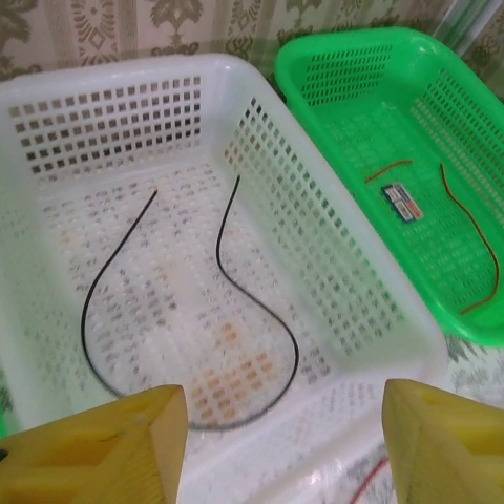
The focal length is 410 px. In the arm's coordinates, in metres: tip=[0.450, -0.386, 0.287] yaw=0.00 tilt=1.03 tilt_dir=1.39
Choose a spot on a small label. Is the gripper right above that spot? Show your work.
Small label: pixel (399, 201)
Going straight down, the gripper lands at: (187, 472)
Error right in the picture ≈ 0.222 m
Error up in the picture ≈ 0.292 m
Picture right, in the arm's axes = (cos(yaw), sin(yaw)) = (cos(0.00), sin(0.00)) = (1.000, 0.000)
Picture up, in the arm's axes = (-sin(yaw), cos(yaw)) = (0.000, 1.000)
Move = error right * picture right + error up * picture up = 0.222 * (1.000, 0.000) + 0.292 * (0.000, 1.000) = (0.222, 0.292) m
Target = tip + move = (0.450, -0.386) + (0.222, 0.292) = (0.672, -0.094) m
Distance to move = sqrt(0.222^2 + 0.292^2) = 0.367 m
Lined up (within 0.02 m)? 0.367 >= 0.02, so no
